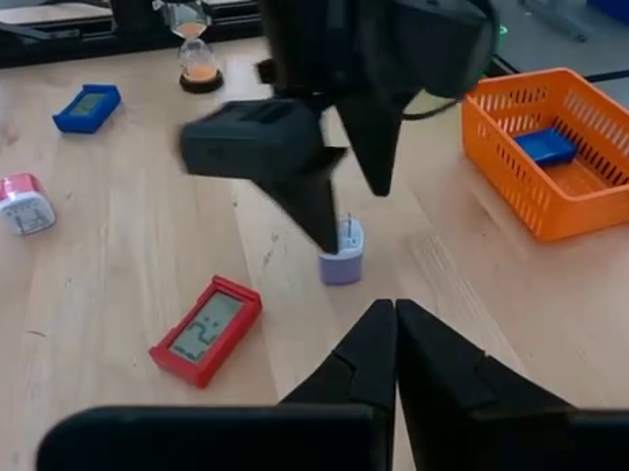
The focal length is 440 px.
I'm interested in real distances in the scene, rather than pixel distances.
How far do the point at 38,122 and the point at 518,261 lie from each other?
1.466 feet

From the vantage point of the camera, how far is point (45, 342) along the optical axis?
0.281 m

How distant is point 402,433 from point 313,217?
0.401ft

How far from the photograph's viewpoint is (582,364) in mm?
246

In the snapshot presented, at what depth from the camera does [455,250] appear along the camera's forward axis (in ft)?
1.025

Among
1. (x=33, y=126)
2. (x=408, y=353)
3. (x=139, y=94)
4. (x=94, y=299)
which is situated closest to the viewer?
(x=408, y=353)

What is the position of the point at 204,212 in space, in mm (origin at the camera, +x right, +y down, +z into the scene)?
(-83, -17, 352)

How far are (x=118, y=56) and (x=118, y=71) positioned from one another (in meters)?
0.037

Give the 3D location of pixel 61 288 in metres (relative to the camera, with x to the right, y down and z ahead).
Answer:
(-0.165, 0.035, 0.309)

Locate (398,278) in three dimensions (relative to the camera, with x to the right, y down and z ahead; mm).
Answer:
(57, 29, 298)

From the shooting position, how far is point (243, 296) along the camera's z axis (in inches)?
10.95

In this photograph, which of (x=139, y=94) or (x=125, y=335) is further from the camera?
(x=139, y=94)

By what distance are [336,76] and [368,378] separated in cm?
17.2

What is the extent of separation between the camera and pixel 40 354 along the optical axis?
0.903 ft

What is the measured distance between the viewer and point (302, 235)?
33.0 cm

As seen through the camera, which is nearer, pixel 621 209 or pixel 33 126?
pixel 621 209

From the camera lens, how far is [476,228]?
32.5cm

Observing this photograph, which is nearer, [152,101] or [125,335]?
[125,335]

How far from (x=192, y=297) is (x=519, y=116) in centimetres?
31.2

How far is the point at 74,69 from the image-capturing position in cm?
52.3

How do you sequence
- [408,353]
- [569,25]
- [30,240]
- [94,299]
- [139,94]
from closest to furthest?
[408,353] < [94,299] < [30,240] < [139,94] < [569,25]

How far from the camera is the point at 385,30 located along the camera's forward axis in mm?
203

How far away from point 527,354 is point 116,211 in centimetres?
31.0
